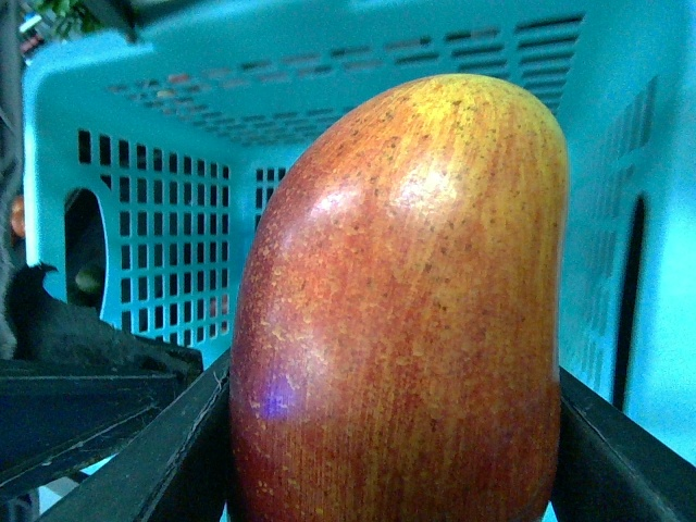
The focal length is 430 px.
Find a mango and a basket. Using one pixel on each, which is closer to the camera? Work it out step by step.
Mango: at (402, 305), depth ~ 6.1 cm
Basket: at (141, 121), depth ~ 34.0 cm
Compare the depths: 6.1 < 34.0
Answer: mango
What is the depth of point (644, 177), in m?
0.160
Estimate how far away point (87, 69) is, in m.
0.276
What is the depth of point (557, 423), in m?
0.074
